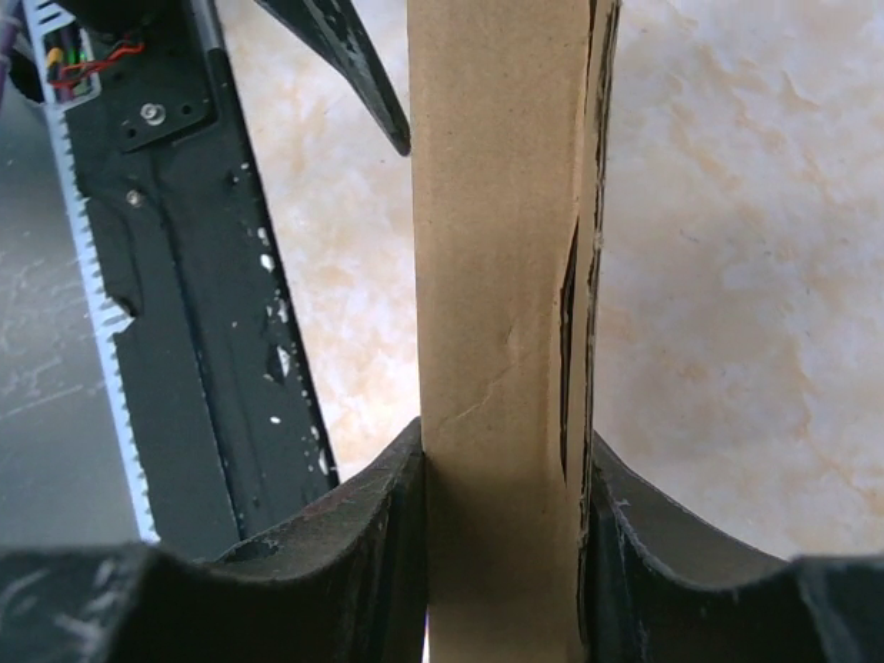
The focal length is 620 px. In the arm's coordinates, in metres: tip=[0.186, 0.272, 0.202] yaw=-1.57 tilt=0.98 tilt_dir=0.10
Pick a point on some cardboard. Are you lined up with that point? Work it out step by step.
Cardboard: at (507, 57)
Where the gripper would land if lowered straight down: (502, 432)
Offset right in the image ≈ 0.011 m
Offset up in the image ≈ 0.060 m
Image right, in the arm's axes = (cos(yaw), sin(yaw)) = (cos(-1.57), sin(-1.57)) = (0.001, -1.000)
Image up, in the arm's axes = (-sin(yaw), cos(yaw)) = (1.000, 0.001)
Move = offset right * image right + offset up * image up = 0.011 * (0.001, -1.000) + 0.060 * (1.000, 0.001) = (0.060, -0.011) m
Goal = tip + move = (0.186, 0.272) + (0.060, -0.011) = (0.246, 0.261) m
Length of the move = sqrt(0.060^2 + (-0.011)^2) = 0.061 m
Lined up (within 0.02 m)? 0.061 >= 0.02, so no
